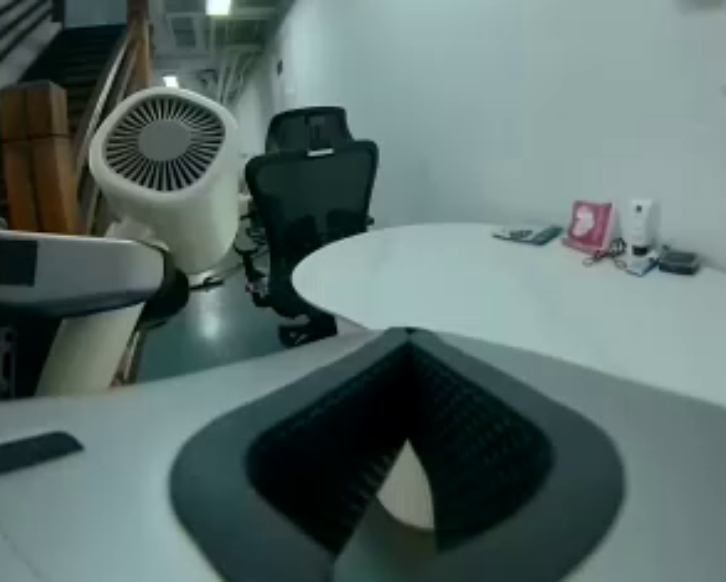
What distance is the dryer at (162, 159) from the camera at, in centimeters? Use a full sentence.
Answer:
Along the camera's viewing axis, the dryer at (162, 159) is 15.8 centimeters out.
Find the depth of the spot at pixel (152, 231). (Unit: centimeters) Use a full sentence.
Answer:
The spot at pixel (152, 231) is at a depth of 17.1 centimeters.
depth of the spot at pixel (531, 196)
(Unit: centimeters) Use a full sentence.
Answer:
From the viewpoint of this photo, the spot at pixel (531, 196) is 89.8 centimeters away.
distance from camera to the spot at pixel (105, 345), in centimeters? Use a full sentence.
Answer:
The spot at pixel (105, 345) has a depth from the camera of 17.4 centimeters.
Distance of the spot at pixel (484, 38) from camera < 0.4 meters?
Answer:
Nope.
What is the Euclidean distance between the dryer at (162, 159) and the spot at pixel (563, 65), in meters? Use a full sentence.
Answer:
distance from the dryer at (162, 159) to the spot at pixel (563, 65) is roughly 0.846 meters
